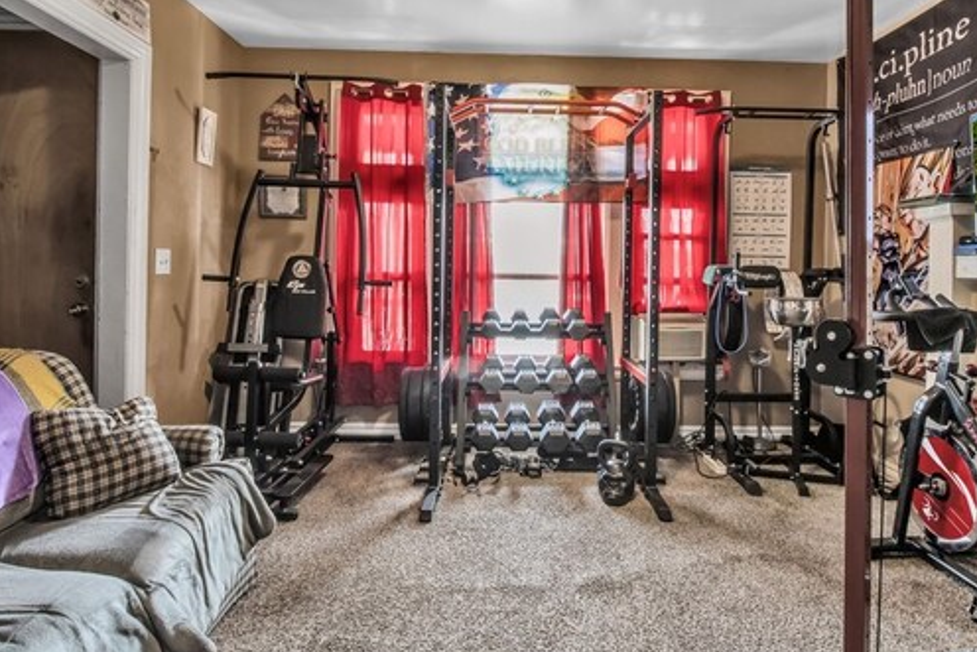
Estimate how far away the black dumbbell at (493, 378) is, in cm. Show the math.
Edges: (490, 355), (494, 395)
True size ~ 23.3 cm
Apparent size = sqrt((494 - 490)**2 + (395 - 355)**2) = 40 px
Focal length ~ 560 px
Depth = focal length * true size / apparent size = 560 * 23.3 / 40 = 326.2 cm
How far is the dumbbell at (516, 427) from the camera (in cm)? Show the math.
Edges: (518, 404), (518, 451)
True size ~ 26.6 cm
Apparent size = 451 - 404 = 47 px
Depth = focal length * true size / apparent size = 560 * 26.6 / 47 = 316.9 cm
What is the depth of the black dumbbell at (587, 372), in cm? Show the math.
Edges: (581, 354), (590, 395)
True size ~ 24.7 cm
Apparent size = sqrt((590 - 581)**2 + (395 - 354)**2) = 42 px
Depth = focal length * true size / apparent size = 560 * 24.7 / 42 = 329.3 cm
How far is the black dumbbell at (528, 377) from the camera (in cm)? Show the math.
Edges: (527, 355), (527, 394)
True size ~ 22.2 cm
Apparent size = 394 - 355 = 39 px
Depth = focal length * true size / apparent size = 560 * 22.2 / 39 = 318.8 cm
